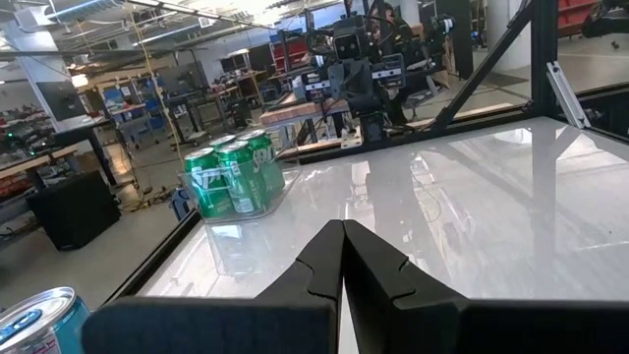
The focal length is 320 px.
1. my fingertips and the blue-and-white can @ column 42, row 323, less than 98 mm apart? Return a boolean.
False
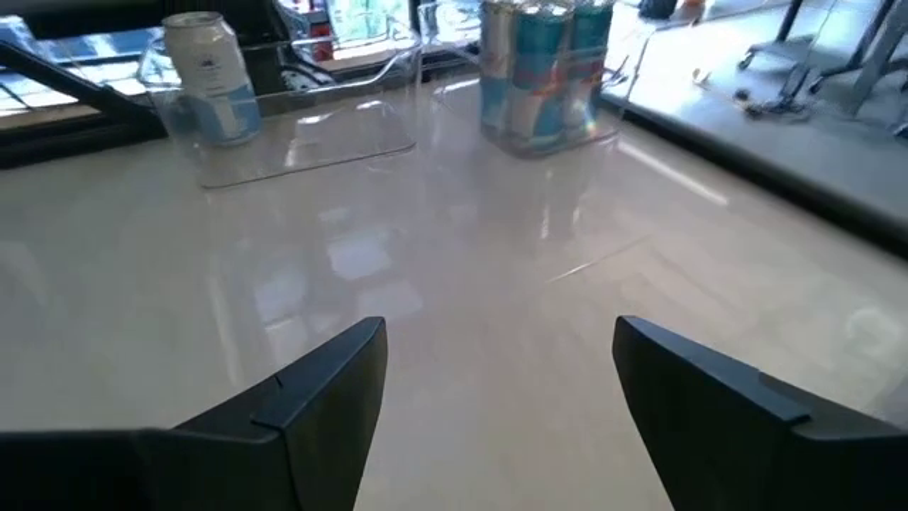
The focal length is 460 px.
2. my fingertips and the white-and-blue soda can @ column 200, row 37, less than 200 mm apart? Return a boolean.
False
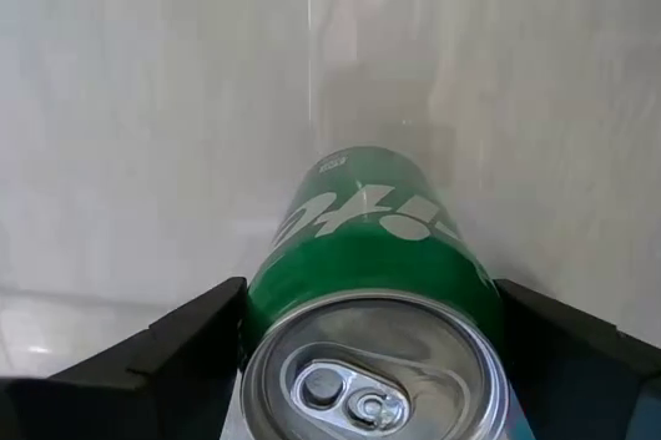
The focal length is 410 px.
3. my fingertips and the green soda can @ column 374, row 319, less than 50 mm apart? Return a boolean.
True
